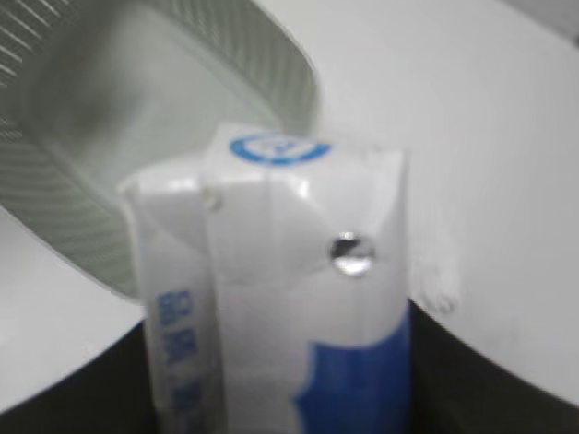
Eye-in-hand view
Operator: Let me know the depth of the basket at (131, 134). Report lengths in millimeters. Roughly is fine. Tell me briefly.
Robot: About 360 mm from the camera.
Operator: I want to know how far the point at (11, 357) is from the point at (504, 239). Report lengths in millimeters. Roughly is fine. Tell me briefly.
Robot: Looks like 388 mm.
Operator: distance from the basket at (131, 134) to the point at (422, 34), in millimeters? Roughly is fine. Tell me briefly.
Robot: roughly 244 mm
Operator: how far away is the point at (393, 363) from the camera in this shot
Report lengths in millimeters. Roughly is fine. Answer in a sentence.
Robot: It's 82 mm away.
Operator: Say the depth of the point at (497, 312). Report lengths in millimeters. Roughly is fine. Tell me briefly.
Robot: Depth: 338 mm.
Operator: Find the distance between the point at (422, 34) and the camera. Report lengths in millimeters. Roughly is fine. Tell me briefly.
Robot: Around 354 mm.
Operator: Is the separation between the point at (513, 83) and the camera under 560 mm? Reply YES or NO.
Robot: YES
